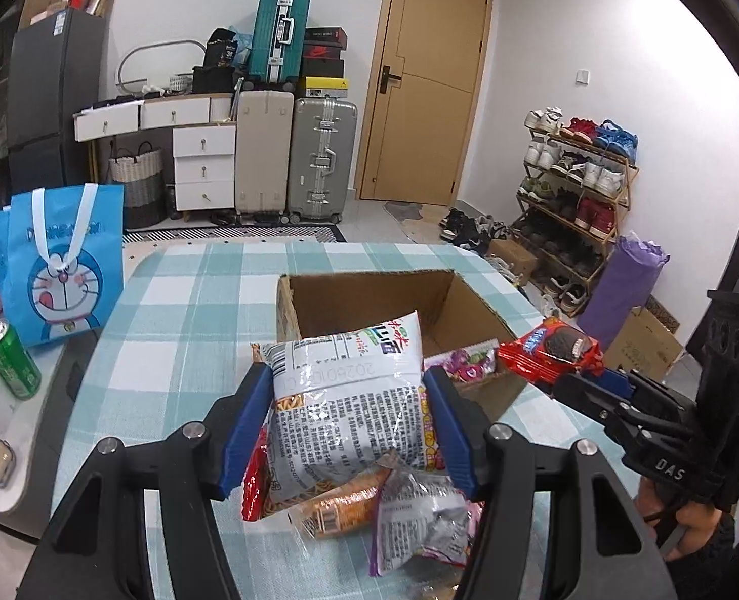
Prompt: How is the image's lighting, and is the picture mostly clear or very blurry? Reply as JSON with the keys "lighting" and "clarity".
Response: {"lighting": "bright indoor", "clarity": "mostly clear"}

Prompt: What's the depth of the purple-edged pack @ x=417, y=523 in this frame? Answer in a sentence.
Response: The distance between the camera and the purple-edged pack @ x=417, y=523 comes out to 19.8 centimetres.

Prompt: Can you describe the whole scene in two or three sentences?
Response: A gripper with blue pads holds a printed white packet over a table with a checked cloth, where an open cardboard box and other packets sit. On the right, a second gripper holds a red packet. Behind the table are suitcases, a white set of drawers, a wooden door and a rack full of shoes.

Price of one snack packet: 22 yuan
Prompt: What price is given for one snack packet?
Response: 22 yuan

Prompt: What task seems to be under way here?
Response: Moving packets with handheld grippers

